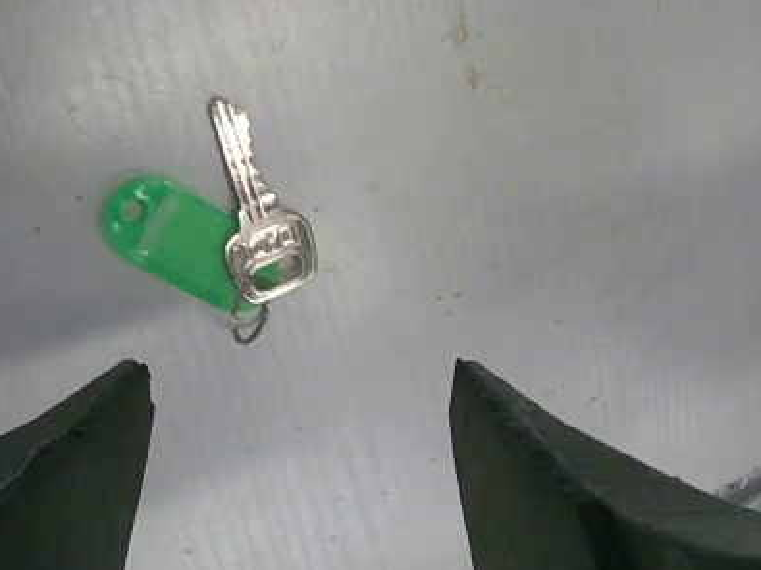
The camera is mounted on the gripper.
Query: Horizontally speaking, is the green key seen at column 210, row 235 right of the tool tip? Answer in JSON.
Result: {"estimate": false}
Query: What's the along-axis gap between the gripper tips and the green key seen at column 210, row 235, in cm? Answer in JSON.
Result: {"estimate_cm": 4.9}
